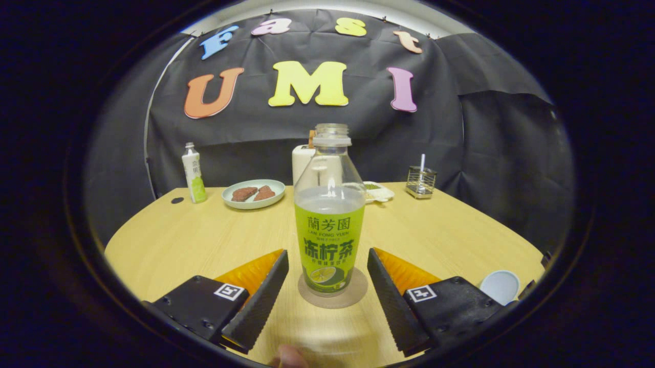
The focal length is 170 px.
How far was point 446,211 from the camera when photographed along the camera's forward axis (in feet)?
1.29

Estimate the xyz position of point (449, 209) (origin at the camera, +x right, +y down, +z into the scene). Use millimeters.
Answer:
(356, 77, 405)

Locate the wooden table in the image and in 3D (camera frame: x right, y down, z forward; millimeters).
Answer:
[204,240], at (-249, 120, 232)

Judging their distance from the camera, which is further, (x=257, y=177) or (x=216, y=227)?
(x=257, y=177)

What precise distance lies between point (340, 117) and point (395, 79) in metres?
0.40

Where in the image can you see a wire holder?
(420, 181)

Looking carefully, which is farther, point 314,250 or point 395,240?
point 395,240

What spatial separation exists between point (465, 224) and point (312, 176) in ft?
1.39

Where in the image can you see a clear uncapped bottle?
(329,220)

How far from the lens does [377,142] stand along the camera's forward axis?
27.00 inches

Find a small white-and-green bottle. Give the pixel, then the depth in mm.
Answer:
[193, 174], 344 mm

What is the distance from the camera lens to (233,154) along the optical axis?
0.57m

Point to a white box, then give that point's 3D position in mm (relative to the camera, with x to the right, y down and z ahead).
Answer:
[302, 159], at (-68, -74, 371)

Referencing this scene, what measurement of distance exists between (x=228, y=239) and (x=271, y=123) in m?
0.52

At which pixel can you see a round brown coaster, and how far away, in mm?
[353, 295], 164 mm

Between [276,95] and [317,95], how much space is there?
169mm

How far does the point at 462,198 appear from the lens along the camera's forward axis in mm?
771

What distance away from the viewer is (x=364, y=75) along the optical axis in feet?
1.90

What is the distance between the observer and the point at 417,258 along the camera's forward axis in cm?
22.9

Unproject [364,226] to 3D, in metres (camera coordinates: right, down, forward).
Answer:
(0.068, 0.096, 0.341)

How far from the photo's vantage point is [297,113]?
1.925 feet

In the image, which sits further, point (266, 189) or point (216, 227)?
point (266, 189)

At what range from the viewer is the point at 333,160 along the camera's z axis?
0.13 meters
